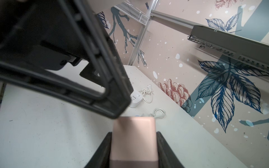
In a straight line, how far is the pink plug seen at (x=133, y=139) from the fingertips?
0.6 inches
